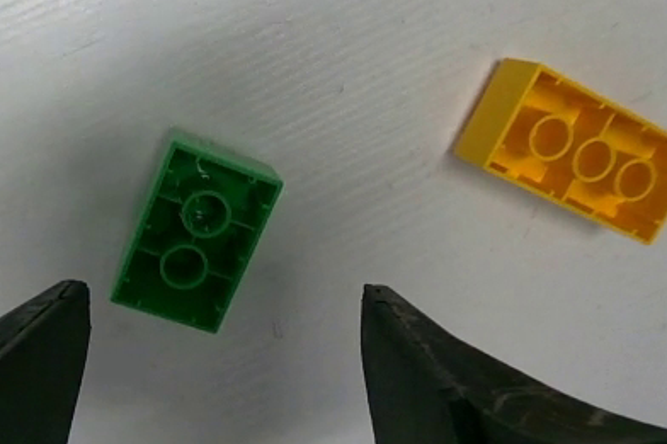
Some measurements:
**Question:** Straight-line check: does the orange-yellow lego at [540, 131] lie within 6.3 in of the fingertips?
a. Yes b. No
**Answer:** a

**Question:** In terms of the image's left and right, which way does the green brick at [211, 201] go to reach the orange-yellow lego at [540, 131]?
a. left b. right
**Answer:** b

